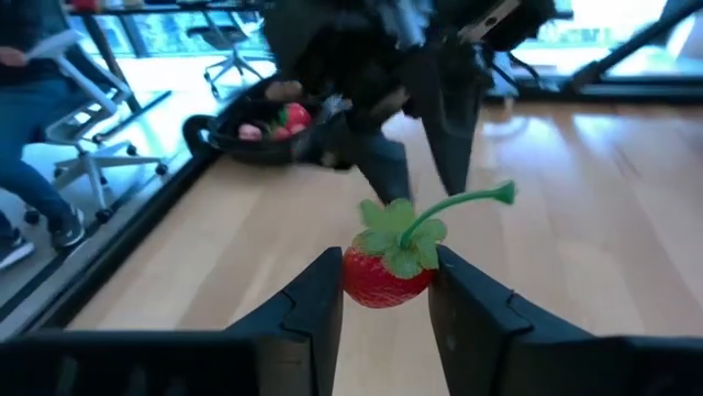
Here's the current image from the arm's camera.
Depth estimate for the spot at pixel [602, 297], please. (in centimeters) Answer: 28.8 cm
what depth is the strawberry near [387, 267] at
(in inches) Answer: 3.7 in
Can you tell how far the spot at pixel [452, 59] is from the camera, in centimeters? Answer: 19.3 cm
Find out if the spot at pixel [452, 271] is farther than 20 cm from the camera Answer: Nope
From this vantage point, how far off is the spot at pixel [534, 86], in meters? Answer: 0.543 m
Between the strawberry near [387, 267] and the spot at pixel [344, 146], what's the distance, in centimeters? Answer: 15.5 cm
